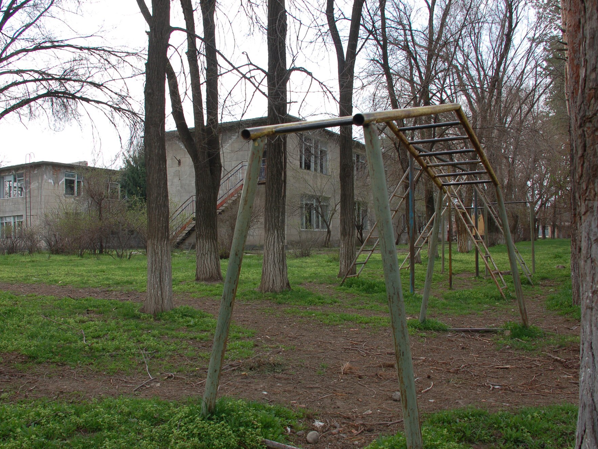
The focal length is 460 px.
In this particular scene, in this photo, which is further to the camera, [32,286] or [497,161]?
[497,161]

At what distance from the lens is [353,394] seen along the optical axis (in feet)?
13.2

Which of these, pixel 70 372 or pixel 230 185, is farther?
pixel 230 185

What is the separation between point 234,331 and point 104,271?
831cm

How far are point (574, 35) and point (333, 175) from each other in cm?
2407

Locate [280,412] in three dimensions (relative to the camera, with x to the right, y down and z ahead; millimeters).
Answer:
(-138, 1406, 3443)

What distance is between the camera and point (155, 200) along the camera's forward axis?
645 centimetres

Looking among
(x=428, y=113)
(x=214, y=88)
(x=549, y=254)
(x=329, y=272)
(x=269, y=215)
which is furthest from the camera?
(x=549, y=254)

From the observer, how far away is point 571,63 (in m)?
2.50

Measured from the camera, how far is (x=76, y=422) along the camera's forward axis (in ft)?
10.3

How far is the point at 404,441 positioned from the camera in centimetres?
293

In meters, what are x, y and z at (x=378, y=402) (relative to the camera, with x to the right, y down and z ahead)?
(0.66, 1.47, 3.82)

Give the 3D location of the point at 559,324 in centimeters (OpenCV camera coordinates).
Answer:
(378, 145, 679)

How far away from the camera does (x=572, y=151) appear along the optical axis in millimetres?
6361

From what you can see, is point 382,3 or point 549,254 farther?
point 549,254

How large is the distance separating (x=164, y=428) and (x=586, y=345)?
254cm

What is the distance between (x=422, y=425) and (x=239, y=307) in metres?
4.87

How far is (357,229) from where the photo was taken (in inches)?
1085

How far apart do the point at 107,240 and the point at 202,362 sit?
16.4m

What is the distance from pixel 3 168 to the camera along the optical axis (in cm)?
3160

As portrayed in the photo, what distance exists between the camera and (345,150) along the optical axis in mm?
10759

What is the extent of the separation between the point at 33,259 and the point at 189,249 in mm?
5989

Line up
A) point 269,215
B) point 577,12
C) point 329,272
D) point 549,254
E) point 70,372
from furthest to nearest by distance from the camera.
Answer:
point 549,254, point 329,272, point 269,215, point 70,372, point 577,12
